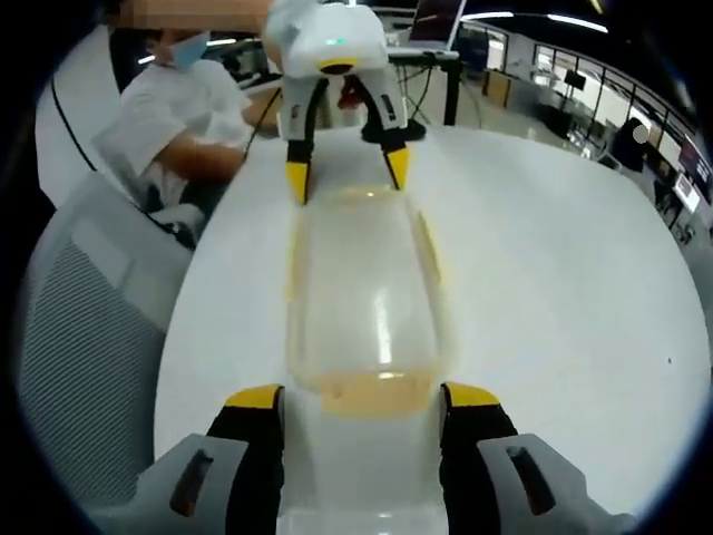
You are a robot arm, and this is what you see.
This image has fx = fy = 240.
Need depth of the surface at (373, 294) from the camera.
Answer: 16.9 centimeters
what is distance of the surface at (471, 114) to the camera
Answer: 234.5 centimeters
Compute the depth of the surface at (537, 140) in camera coordinates.
Answer: 203.1 centimeters
Depth estimate for the surface at (416, 343), please.
Answer: 14.6 centimeters
Less than 29 centimeters from the camera: is that where the surface at (509, 368) is?
Answer: yes
Of the surface at (402, 460) and the surface at (477, 113), which one is farther from the camera?
Answer: the surface at (477, 113)
Distance between the surface at (477, 113) and the surface at (471, 114) please
Answer: 17.9 centimeters
Distance of the surface at (373, 294) relative to the surface at (509, 368)?
Answer: 11.2 centimeters
